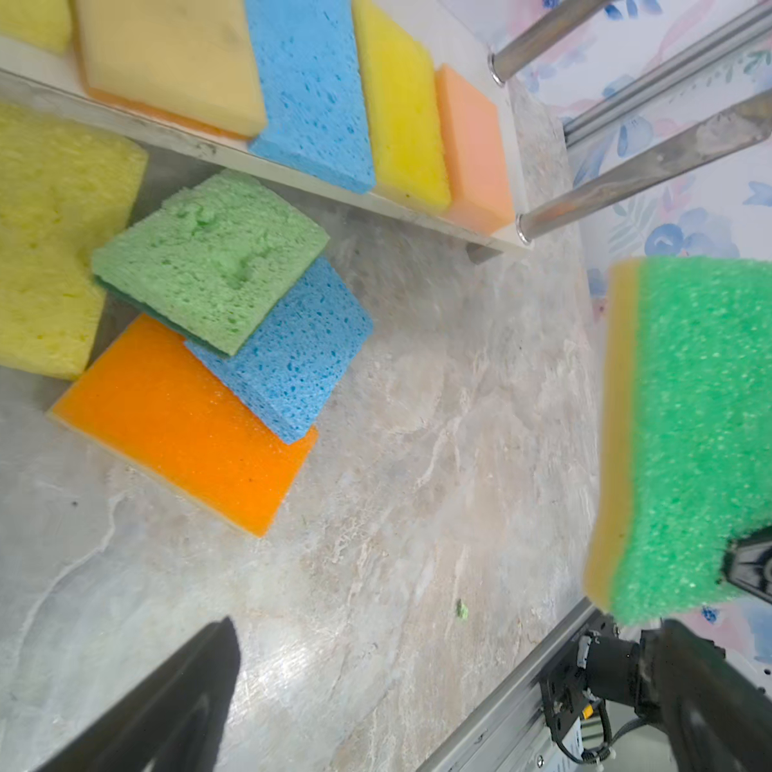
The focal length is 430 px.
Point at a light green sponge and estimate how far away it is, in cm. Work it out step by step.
Location: (709, 323)
Opposite edges: (687, 608), (717, 260)
Span in pixels = √((717 - 687)² + (608 - 260)²) = 349 px
Real span ≈ 11.4 cm
Depth = focal length · real span / span in pixels = 430 · 11.4 / 349 = 14.0 cm
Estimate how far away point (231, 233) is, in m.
0.244
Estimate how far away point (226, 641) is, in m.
0.089
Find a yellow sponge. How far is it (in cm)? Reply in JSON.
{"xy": [1, 188], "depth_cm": 18.9}
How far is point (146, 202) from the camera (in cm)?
24.7
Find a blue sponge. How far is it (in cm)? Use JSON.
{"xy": [284, 371], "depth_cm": 26.0}
